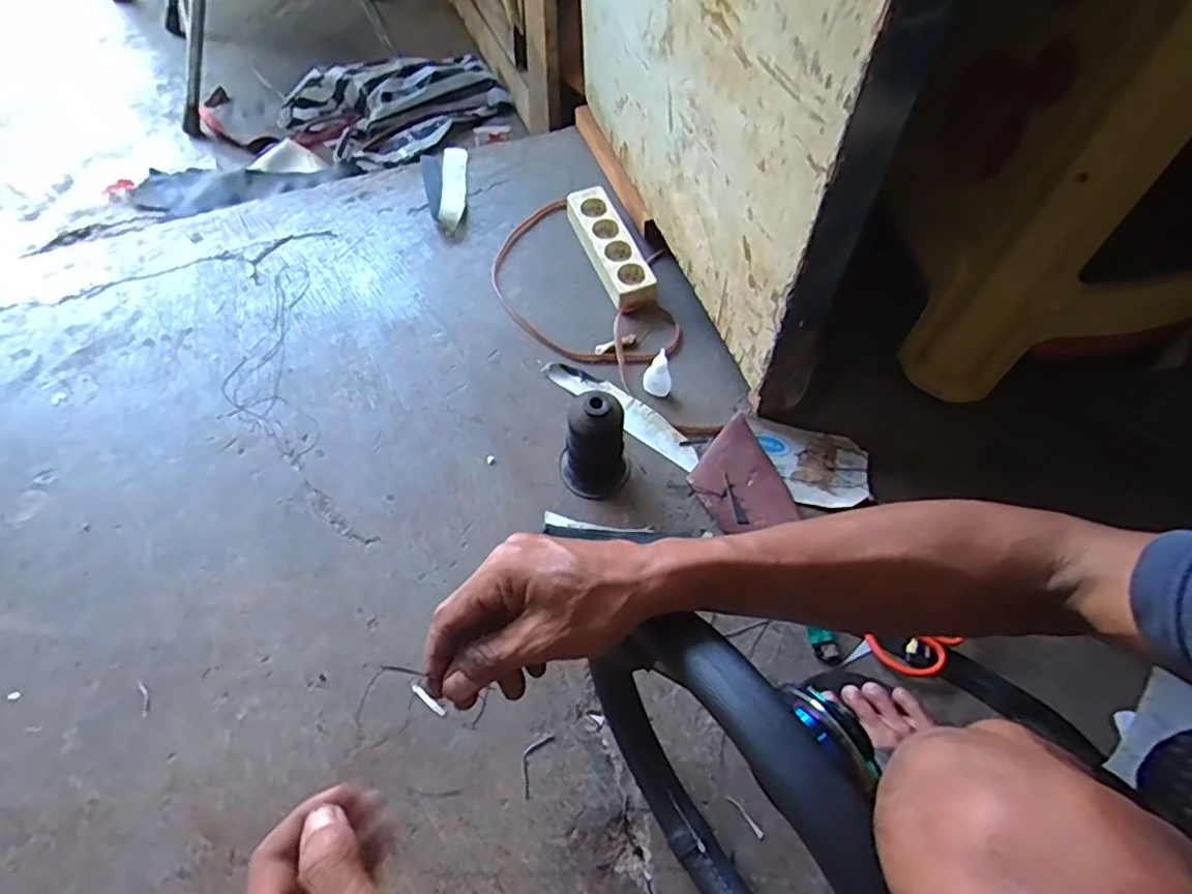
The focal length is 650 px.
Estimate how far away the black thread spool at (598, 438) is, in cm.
70.4
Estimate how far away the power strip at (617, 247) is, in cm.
90.2
